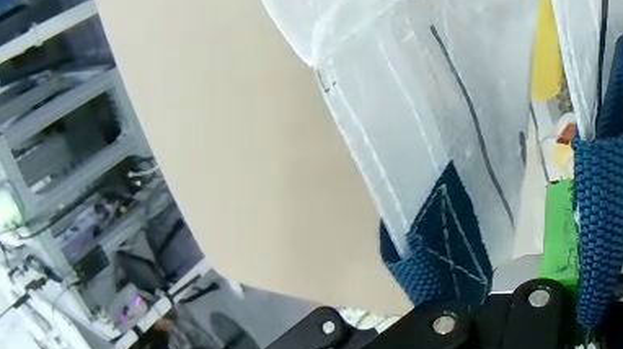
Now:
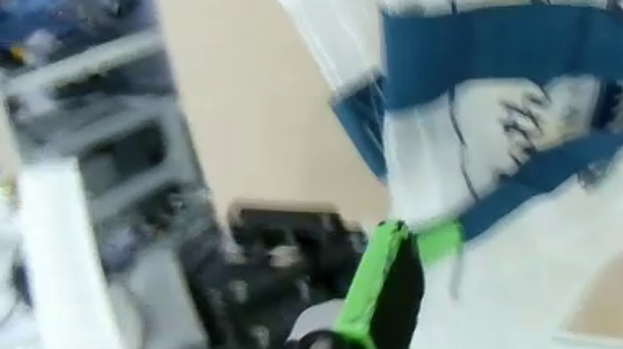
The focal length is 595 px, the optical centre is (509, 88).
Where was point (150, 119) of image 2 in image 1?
[100, 94]
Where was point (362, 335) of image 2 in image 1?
on the gripper
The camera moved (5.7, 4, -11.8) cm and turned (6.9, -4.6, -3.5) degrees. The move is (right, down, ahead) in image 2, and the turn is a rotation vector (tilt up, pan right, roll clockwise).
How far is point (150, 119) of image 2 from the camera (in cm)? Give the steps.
Match in image 1: (100, 94)
Lens distortion: too large to triangulate
Depth ≈ 217.1 cm
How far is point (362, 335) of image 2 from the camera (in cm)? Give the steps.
Match in image 1: it moves with the camera, so can't triangulate
Depth ≈ 10.4 cm
